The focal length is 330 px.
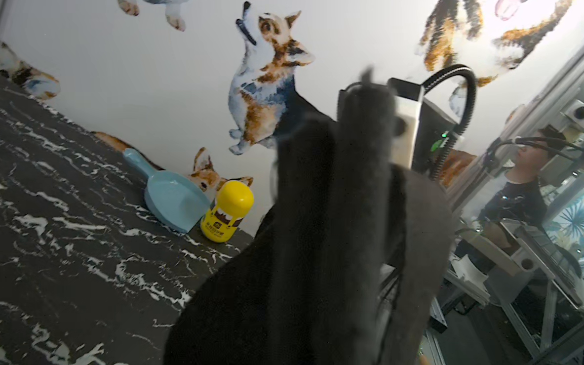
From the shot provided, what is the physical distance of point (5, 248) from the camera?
48.7cm

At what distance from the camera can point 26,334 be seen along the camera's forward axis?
433 mm

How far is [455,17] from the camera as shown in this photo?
612 mm

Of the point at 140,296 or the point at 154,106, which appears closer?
the point at 140,296

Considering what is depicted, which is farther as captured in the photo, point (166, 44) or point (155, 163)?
point (155, 163)

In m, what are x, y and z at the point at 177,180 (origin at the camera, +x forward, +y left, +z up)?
(0.776, 0.256, 0.007)

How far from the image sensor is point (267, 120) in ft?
2.46

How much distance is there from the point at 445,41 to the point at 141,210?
682mm

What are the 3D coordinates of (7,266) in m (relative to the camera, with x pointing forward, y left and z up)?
(0.473, 0.370, -0.101)

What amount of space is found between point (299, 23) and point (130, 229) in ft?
1.60

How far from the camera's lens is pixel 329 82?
69.7 centimetres

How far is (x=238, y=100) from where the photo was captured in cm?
73.9

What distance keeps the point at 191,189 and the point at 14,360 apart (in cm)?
42.0

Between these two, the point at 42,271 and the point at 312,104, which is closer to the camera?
the point at 42,271

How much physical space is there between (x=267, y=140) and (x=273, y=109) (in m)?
0.07

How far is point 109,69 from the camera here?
2.432 feet

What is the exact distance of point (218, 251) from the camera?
72.0 cm

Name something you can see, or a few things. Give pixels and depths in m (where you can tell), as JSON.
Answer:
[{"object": "light blue plastic scoop", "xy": [168, 199], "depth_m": 0.733}, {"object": "bag", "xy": [331, 261]}, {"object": "yellow capped bottle", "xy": [226, 215], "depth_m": 0.691}]
